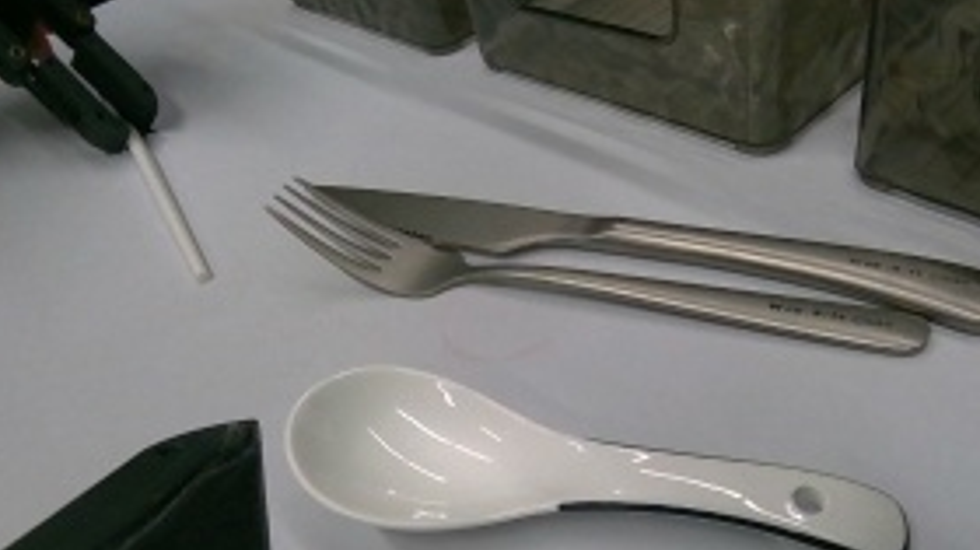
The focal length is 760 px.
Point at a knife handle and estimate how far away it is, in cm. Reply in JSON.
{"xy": [943, 292], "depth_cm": 18.5}
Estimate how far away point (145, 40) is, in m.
0.443
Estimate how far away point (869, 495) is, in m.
0.153
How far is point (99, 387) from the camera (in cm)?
23.9
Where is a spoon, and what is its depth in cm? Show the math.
Location: (421, 460)
Edges: (287, 430), (905, 533)
Apparent size = sqrt((905 - 287)^2 + (533 - 430)^2) = 627 px
Real size ≈ 13.4 cm
Depth = focal length * real size / apparent size = 760 * 13.4 / 627 = 16.2 cm
